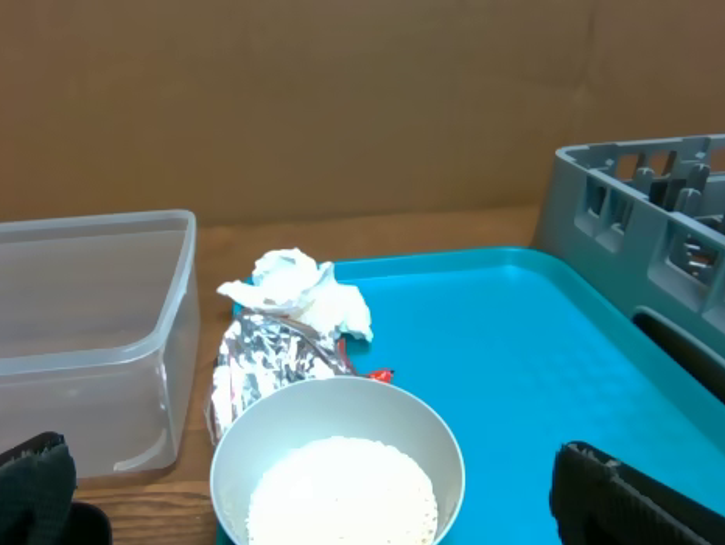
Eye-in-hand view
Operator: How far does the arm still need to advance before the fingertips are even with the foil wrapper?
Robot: 20.1 cm.
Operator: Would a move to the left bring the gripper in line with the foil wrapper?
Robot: Yep.
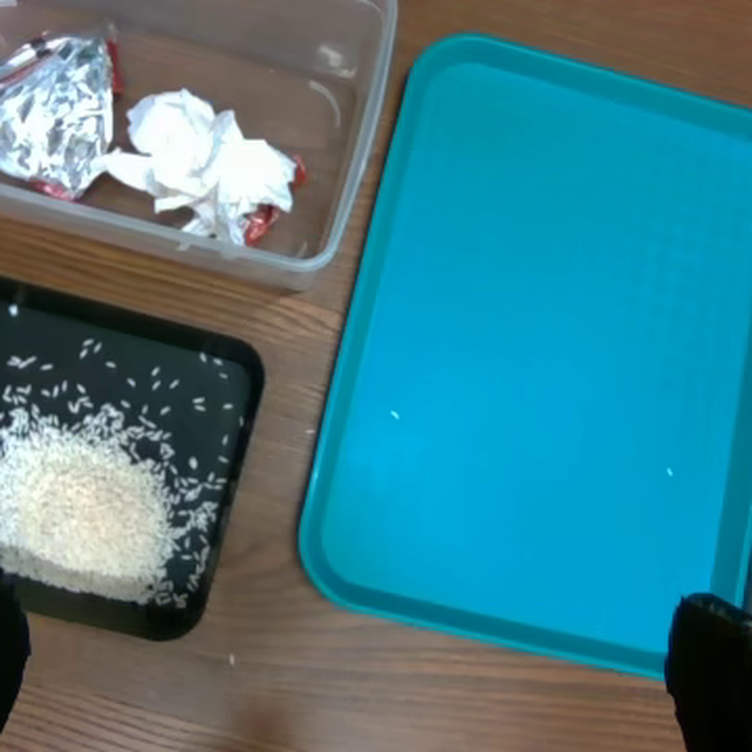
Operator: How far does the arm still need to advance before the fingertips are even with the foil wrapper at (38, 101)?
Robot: 39.7 cm.
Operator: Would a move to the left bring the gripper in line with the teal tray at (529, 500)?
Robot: Nope.
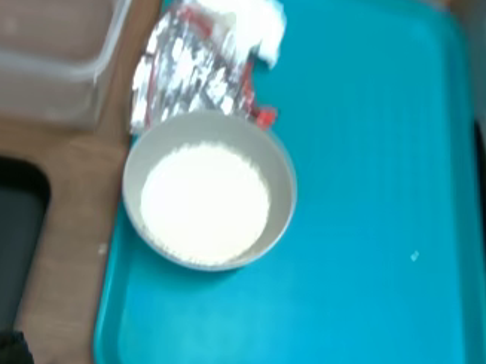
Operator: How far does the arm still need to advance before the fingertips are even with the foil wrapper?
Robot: 30.0 cm.
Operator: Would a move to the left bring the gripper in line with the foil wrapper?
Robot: Yep.
